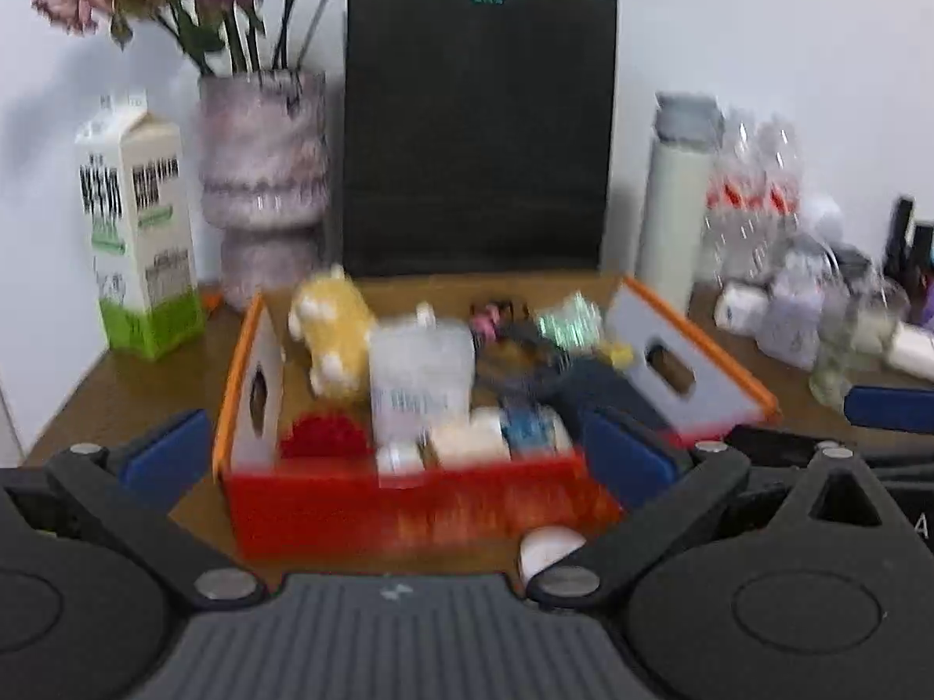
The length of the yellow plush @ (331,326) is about 9.7 cm.
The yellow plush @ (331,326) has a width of 5.6 cm.
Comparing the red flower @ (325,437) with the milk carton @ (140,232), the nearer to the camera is the red flower.
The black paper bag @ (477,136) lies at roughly 52.1 cm from the camera.
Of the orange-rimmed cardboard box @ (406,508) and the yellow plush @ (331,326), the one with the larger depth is the yellow plush.
